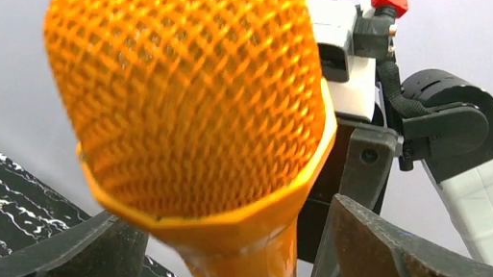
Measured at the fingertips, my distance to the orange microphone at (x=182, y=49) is 4 in.
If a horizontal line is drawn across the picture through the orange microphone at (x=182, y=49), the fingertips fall below it.
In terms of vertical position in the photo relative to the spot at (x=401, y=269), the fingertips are further up.
